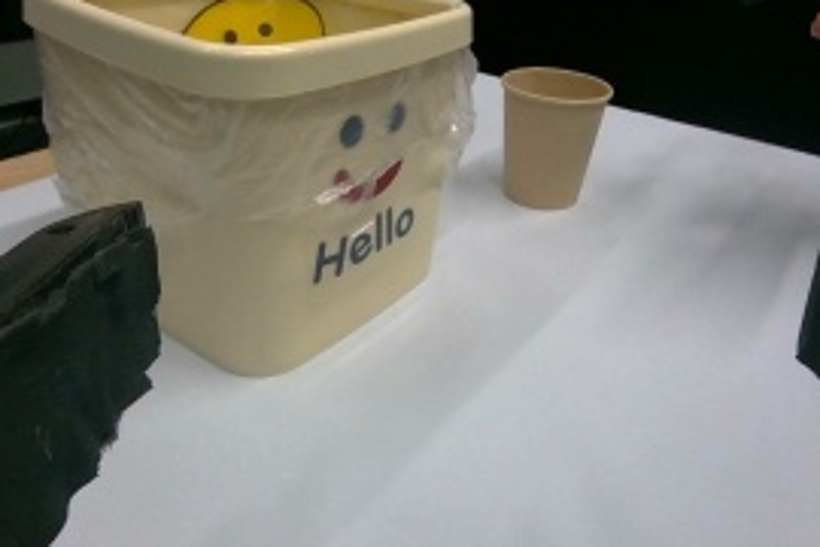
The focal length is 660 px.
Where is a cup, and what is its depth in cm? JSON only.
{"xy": [548, 168], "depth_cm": 43.6}
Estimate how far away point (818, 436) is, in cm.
27.8
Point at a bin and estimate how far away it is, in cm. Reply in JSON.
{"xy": [256, 101], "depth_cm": 23.3}
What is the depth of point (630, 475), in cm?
25.4
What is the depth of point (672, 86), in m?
0.732
